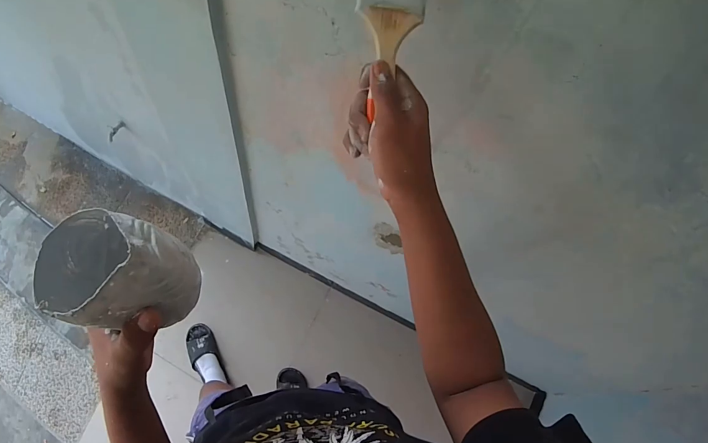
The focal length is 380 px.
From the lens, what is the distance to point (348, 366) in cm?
142.8

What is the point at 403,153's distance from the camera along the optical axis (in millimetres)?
319

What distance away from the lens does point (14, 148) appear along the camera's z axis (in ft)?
4.78

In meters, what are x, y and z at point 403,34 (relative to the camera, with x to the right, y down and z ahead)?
(0.049, -0.170, 0.319)

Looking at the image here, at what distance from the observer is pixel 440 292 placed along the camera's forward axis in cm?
36.9

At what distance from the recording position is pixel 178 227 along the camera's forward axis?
4.934ft

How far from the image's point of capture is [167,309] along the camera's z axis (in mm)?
250

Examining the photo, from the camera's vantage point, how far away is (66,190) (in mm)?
1472

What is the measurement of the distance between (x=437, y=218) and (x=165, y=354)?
1.33m

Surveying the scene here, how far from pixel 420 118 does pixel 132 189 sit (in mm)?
1613

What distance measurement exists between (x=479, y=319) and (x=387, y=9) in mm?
315

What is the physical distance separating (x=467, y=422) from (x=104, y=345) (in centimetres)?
33.6

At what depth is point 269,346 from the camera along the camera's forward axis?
4.482 feet

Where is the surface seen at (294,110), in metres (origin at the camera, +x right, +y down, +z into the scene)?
(-0.102, -0.195, 0.647)

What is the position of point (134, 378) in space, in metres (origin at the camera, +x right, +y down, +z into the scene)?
(-0.179, 0.133, 0.263)

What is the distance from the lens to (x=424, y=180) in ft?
1.09
